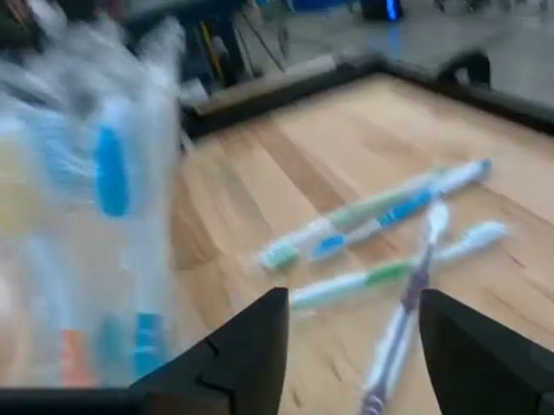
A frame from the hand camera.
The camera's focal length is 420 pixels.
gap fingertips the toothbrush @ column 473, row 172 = 0.286 m.
